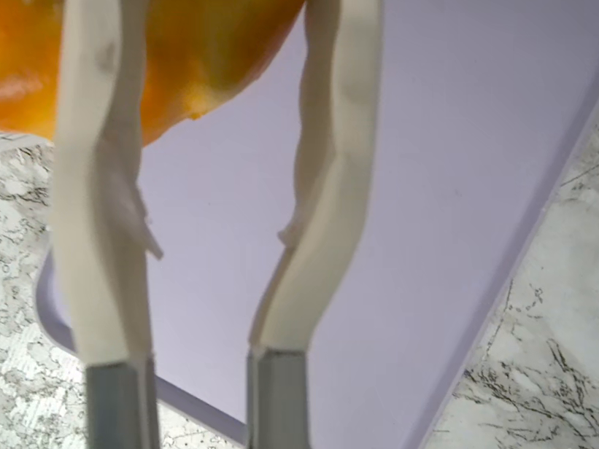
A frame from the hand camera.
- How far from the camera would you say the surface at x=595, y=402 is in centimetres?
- 32.6 cm
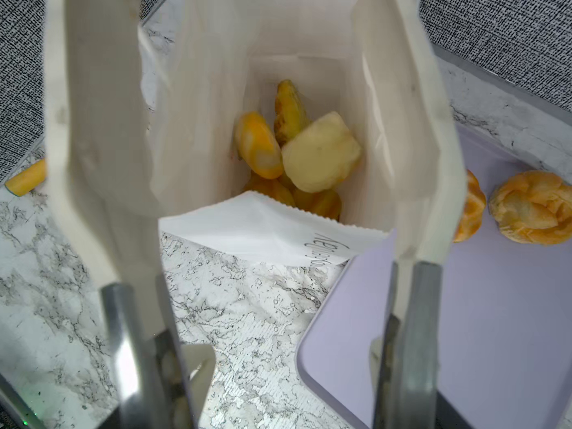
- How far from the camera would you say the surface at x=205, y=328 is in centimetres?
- 36.2 cm
